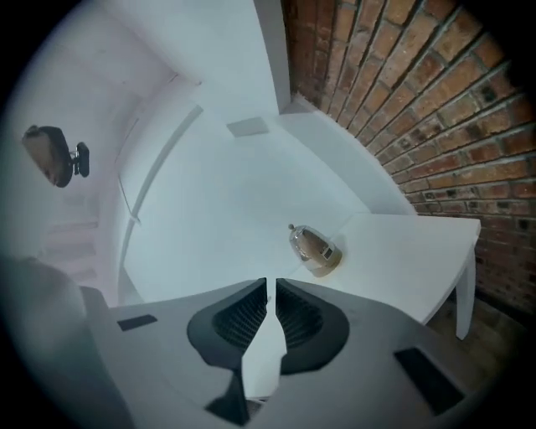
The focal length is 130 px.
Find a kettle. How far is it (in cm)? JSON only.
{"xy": [315, 249], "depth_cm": 43.3}
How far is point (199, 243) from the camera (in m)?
0.836
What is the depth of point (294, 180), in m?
0.681
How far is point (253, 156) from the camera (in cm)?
72.0
